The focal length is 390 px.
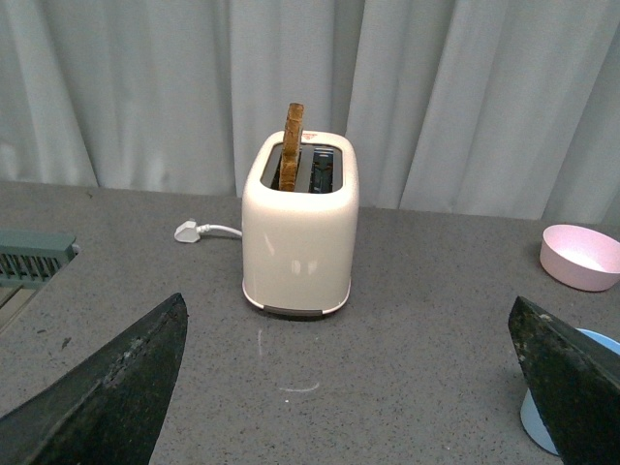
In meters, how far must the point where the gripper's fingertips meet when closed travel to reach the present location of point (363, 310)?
0.399

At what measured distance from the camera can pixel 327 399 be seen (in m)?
0.383

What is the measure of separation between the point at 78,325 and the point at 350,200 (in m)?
0.344

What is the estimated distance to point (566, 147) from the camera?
62.4 cm

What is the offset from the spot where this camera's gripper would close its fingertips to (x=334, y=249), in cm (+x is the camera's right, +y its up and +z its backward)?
(1.6, 0.7, -30.8)

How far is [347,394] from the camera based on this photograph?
388 millimetres

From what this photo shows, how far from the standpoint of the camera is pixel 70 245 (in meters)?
0.576

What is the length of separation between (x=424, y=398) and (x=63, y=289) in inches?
18.14

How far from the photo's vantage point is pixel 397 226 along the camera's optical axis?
2.188ft

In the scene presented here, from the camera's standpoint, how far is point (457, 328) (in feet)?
1.544

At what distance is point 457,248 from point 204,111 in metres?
0.471

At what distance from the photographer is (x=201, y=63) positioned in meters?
0.601

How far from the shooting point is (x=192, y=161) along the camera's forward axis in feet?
2.297

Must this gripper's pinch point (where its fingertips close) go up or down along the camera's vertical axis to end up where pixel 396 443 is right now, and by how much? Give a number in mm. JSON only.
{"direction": "down", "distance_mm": 168}

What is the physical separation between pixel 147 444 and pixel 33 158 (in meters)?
0.824

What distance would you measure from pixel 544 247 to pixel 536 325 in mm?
567

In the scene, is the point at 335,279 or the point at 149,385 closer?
the point at 149,385

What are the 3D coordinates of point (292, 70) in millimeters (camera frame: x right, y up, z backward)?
(-27, 258, -592)

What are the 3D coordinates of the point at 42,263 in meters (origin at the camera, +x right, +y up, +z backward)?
(-0.410, -0.038, -0.588)

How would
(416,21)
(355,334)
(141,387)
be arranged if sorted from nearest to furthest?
(141,387), (355,334), (416,21)

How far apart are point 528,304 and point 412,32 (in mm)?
575

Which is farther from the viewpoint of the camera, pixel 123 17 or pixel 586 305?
pixel 123 17

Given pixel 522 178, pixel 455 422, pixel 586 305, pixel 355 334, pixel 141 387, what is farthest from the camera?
pixel 522 178

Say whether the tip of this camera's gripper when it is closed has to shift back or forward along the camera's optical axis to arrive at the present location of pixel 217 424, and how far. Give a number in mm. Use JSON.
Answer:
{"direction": "forward", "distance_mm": 254}

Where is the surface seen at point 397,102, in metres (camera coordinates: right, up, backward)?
(0.141, 0.218, -0.617)

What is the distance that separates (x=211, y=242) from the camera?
0.599 meters

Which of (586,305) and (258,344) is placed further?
(586,305)
